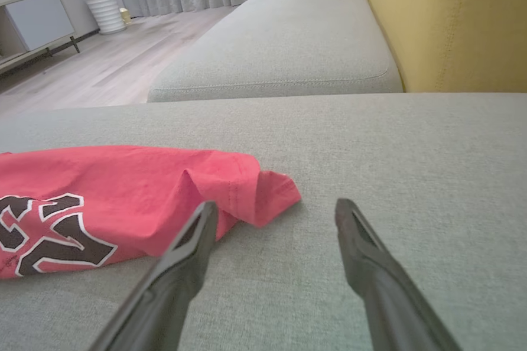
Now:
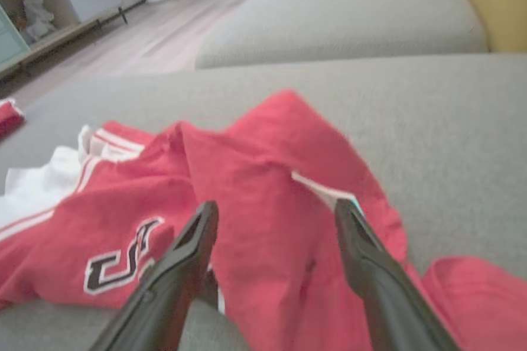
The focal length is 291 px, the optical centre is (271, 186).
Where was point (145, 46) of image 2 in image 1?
[98, 75]
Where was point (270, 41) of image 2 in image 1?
[217, 78]
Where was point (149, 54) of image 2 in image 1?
[102, 84]
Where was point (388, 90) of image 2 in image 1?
[308, 124]
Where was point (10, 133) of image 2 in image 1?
out of view
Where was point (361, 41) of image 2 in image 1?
[296, 80]
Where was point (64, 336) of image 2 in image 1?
[19, 342]
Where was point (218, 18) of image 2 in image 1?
[173, 51]
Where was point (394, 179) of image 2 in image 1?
[304, 194]
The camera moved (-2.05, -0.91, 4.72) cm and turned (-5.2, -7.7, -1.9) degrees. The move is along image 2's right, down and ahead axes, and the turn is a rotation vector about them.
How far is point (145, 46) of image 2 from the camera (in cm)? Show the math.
In image 1: (98, 75)
Lens distortion: small
Without the rotation = (98, 75) rotated by (5.2, 7.7, 1.9) degrees = (146, 47)
Parallax in x = 146 - 145 = 1 px, too small to triangulate
Depth by eye: about 195.6 cm
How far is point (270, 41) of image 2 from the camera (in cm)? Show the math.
In image 1: (217, 78)
Lens distortion: small
Without the rotation = (217, 78) rotated by (5.2, 7.7, 1.9) degrees = (260, 48)
Parallax in x = 260 - 270 = -10 px
Pixels from centre = 260 - 271 = -11 px
Depth = (focal length * move right - pixels from centre * move ahead) / parallax = (291 * (-2.05) - (-11) * 4.72) / (-10) = (-596.55 - (-51.92)) / (-10) = -544.63 / (-10) = 54.5 cm
